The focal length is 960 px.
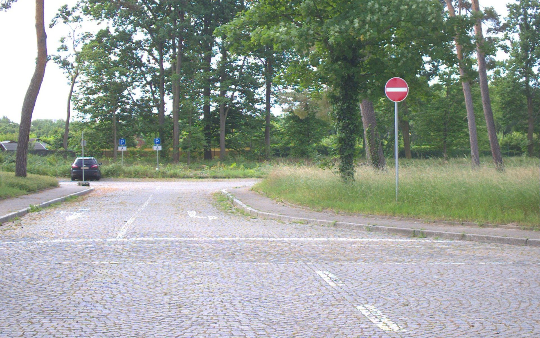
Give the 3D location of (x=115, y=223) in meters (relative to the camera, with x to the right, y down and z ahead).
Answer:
(-3.36, 1.27, 21.23)

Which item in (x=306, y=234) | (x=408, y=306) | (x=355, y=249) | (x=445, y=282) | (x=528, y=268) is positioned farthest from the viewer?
(x=306, y=234)

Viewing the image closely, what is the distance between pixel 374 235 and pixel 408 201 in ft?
13.6

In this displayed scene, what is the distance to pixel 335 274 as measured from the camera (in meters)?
12.4

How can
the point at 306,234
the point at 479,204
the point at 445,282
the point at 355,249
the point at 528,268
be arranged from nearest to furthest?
the point at 445,282 → the point at 528,268 → the point at 355,249 → the point at 306,234 → the point at 479,204

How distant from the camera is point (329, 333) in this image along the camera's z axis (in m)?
8.22

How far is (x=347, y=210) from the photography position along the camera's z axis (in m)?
24.6

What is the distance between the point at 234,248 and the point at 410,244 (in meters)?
3.30

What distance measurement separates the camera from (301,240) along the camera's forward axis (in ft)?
57.6

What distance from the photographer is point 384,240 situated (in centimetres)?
1780

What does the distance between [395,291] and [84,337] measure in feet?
13.8

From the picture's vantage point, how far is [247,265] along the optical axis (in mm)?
13349

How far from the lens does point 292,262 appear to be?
45.2ft

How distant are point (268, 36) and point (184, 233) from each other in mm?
7989

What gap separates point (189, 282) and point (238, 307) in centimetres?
192

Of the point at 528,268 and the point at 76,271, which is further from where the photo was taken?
the point at 528,268

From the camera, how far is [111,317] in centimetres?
891

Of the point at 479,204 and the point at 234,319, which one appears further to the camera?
the point at 479,204

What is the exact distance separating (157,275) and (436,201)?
1138 cm

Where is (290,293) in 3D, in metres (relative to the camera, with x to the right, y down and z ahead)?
(0.25, 1.40, 10.64)

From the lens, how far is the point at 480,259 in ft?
48.8

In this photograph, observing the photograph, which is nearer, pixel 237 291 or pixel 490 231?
pixel 237 291

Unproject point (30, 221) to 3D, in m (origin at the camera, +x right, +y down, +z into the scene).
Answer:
(-5.58, 1.29, 22.62)
